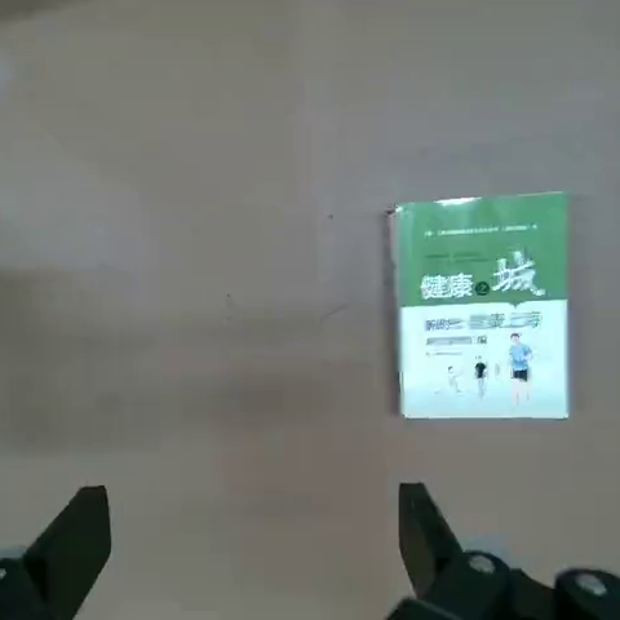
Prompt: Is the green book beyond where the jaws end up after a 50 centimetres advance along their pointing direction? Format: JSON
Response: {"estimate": false}

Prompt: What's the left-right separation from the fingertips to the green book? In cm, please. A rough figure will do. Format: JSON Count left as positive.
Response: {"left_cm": -22}

